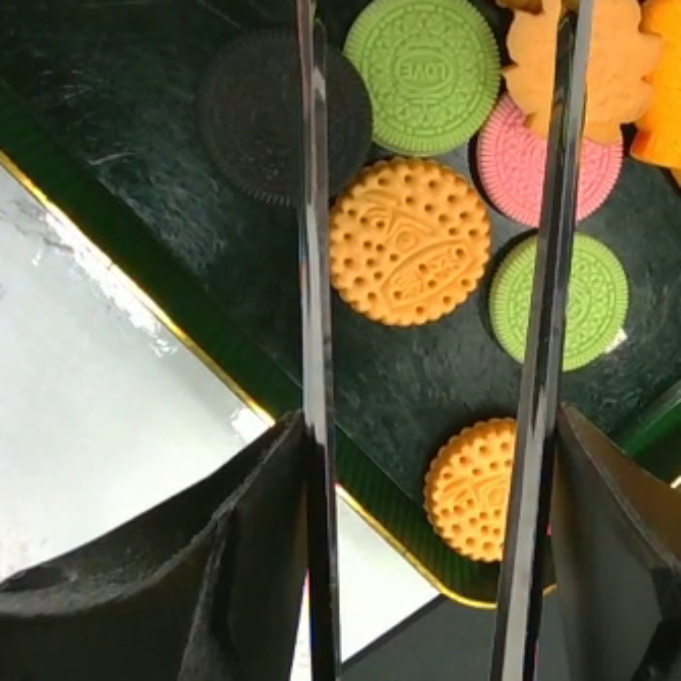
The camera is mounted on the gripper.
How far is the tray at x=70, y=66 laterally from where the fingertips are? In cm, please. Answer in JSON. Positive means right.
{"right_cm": -9.3}

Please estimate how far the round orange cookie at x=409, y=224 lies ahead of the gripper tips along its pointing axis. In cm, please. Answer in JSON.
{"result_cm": 8.5}

